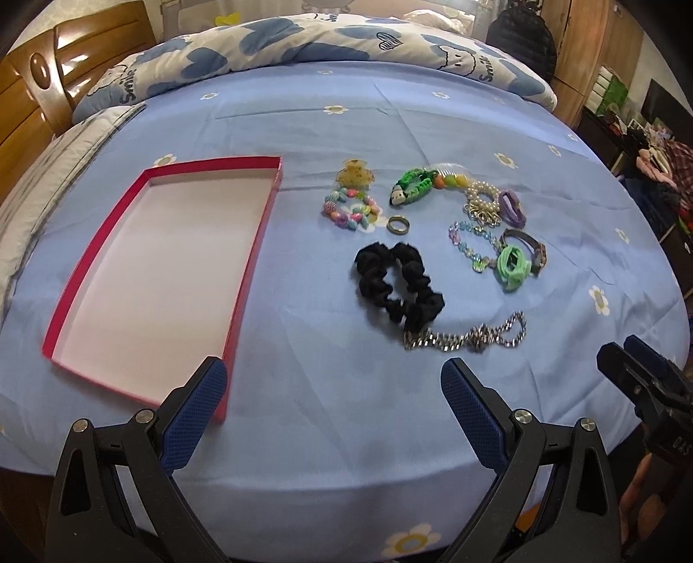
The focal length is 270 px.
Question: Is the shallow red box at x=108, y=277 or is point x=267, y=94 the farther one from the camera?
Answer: point x=267, y=94

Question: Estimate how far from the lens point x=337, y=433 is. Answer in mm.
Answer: 155

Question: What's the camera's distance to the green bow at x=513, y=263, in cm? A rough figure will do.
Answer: 23

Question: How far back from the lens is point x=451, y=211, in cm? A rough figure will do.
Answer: 28

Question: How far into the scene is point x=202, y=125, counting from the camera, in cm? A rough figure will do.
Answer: 40

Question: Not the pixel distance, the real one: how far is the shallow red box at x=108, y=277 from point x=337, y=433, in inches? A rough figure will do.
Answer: 11

